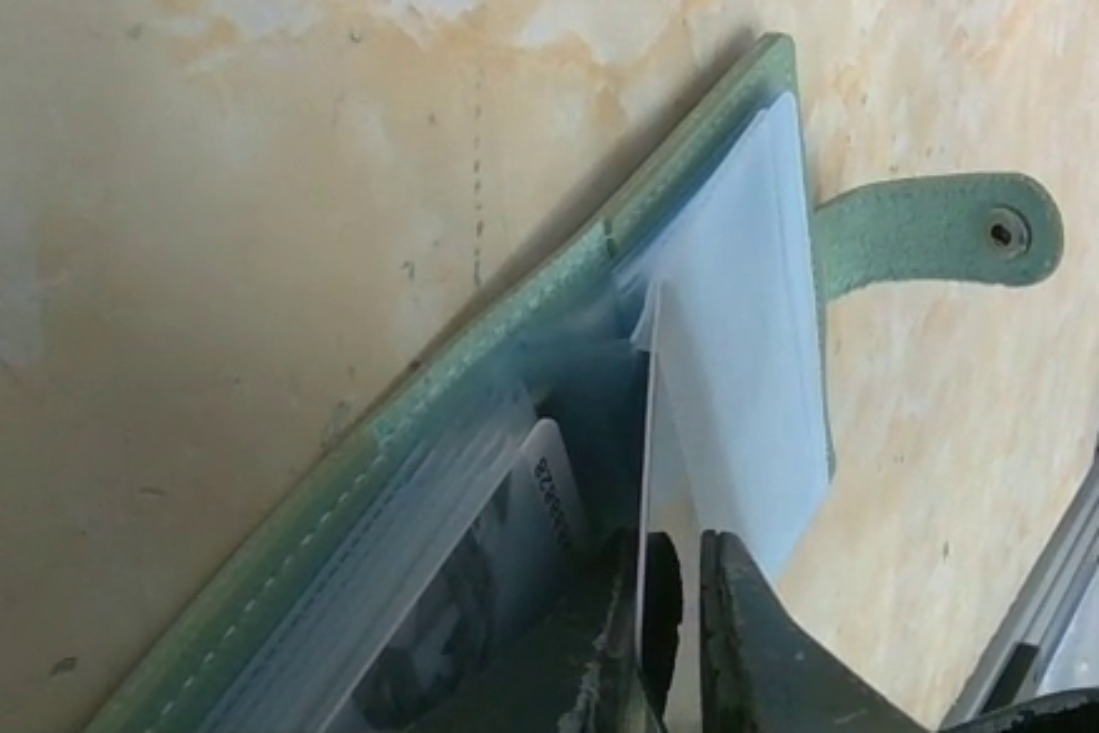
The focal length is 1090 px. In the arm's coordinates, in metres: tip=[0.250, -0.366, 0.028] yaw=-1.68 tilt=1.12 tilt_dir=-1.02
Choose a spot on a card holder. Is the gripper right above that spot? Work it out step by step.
Card holder: at (937, 227)
Spot straight below the gripper: (562, 527)
Gap right in the picture: about 0.088 m
Gap up in the picture: about 0.037 m
Picture right, in the arm's axes = (cos(yaw), sin(yaw)) = (cos(-1.68), sin(-1.68)) = (-0.109, -0.994)
Picture up, in the arm's axes = (-sin(yaw), cos(yaw)) = (0.994, -0.109)
Move = gap right * picture right + gap up * picture up = 0.088 * (-0.109, -0.994) + 0.037 * (0.994, -0.109) = (0.027, -0.092) m
Goal = tip + move = (0.250, -0.366) + (0.027, -0.092) = (0.277, -0.458) m
Distance to move = sqrt(0.027^2 + (-0.092)^2) = 0.096 m
Lined up (within 0.02 m)? 0.096 >= 0.02, so no
